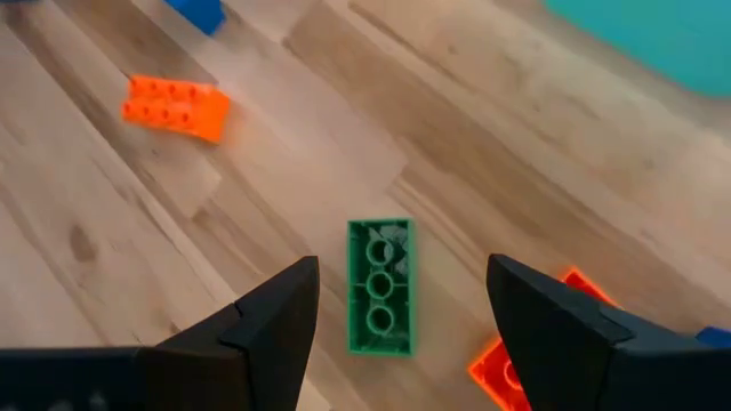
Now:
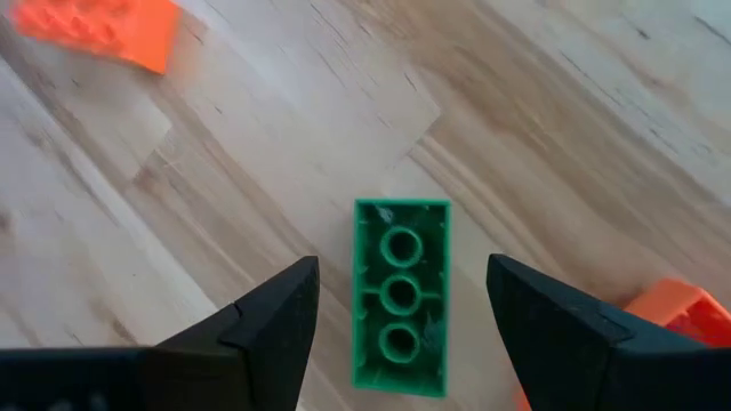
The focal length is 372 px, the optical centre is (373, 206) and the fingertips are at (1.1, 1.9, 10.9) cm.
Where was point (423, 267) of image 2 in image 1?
[395, 264]
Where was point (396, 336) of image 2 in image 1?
[378, 315]
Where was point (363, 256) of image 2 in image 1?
[355, 261]
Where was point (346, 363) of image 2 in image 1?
[341, 341]
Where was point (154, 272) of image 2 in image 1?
[204, 286]
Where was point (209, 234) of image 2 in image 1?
[246, 256]
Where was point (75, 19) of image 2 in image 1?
[163, 110]
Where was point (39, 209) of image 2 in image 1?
[120, 242]
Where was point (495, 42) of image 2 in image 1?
[442, 116]
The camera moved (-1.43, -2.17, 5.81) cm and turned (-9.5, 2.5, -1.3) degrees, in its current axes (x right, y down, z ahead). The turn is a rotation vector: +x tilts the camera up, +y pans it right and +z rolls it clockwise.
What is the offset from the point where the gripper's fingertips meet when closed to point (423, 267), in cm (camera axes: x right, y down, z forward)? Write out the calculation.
Same point in image 1: (395, 264)
Lens distortion: small
Without the rotation = (395, 264) rotated by (9.5, -2.5, 1.3) degrees = (378, 202)
Parallax in y = 202 - 267 = -65 px
Pixels from centre = 202 - 206 = -4 px
Depth = (focal length × move down - pixels from centre × move ahead) / parallax = (372 × (-2.17) - (-4) × 5.81) / (-65) = (-807.24 - (-23.24)) / (-65) = -784 / (-65) = 12.1 cm
Right of the camera = (x - centre x) × depth / focal length = (423 - 373) × 12.1 / 372 = 1.6 cm
Down from the camera = (y - centre y) × depth / focal length = (267 - 206) × 12.1 / 372 = 2.0 cm
From the fingertips = (right, down, depth) - fingertips = (1.6, 2.0, 12.1) - (1.1, 1.9, 10.9) = (0.5, 0.1, 1.2) cm
Between the fingers? maybe
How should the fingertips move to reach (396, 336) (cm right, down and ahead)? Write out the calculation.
Same point in image 1: (378, 315)
Lens distortion: small
Without the rotation = (378, 315) rotated by (9.5, -2.5, 1.3) degrees = (360, 250)
Parallax in y = 250 - 336 = -86 px
Pixels from centre = 250 - 206 = 44 px
Depth = (focal length × move down - pixels from centre × move ahead) / parallax = (372 × (-2.17) - 44 × 5.81) / (-86) = (-807.24 - 255.64) / (-86) = -1062.88 / (-86) = 12.4 cm
Right of the camera = (x - centre x) × depth / focal length = (396 - 373) × 12.4 / 372 = 0.8 cm
Down from the camera = (y - centre y) × depth / focal length = (336 - 206) × 12.4 / 372 = 4.3 cm
From the fingertips = (right, down, depth) - fingertips = (0.8, 4.3, 12.4) - (1.1, 1.9, 10.9) = (-0.3, 2.4, 1.5) cm
Between the fingers? no
